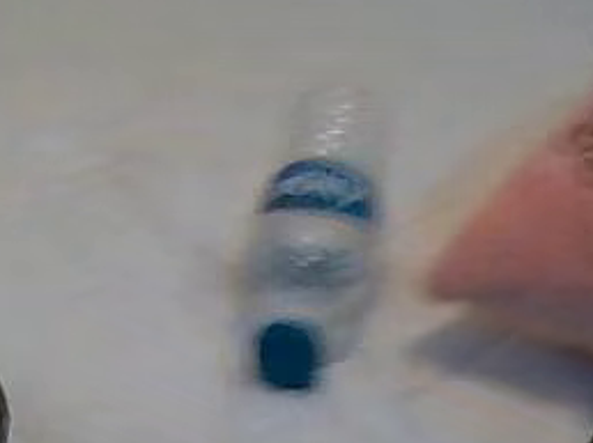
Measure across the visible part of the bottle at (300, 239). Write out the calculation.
Physical size ≈ 5.8 cm
Edge pixels: (250, 236), (378, 245)
Size in the image = sqrt((378 - 250)^2 + (245 - 236)^2) = 128 px
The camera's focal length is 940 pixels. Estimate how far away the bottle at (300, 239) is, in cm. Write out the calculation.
Depth = focal length * physical size / size in the image = 940 * 5.8 / 128 = 42.6 cm
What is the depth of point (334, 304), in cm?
42.5
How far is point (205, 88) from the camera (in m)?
0.68
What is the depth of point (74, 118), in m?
0.62
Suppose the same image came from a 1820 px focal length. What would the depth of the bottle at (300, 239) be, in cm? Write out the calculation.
Depth = focal length * physical size / size in the image = 1820 * 5.8 / 128 = 82.5 cm
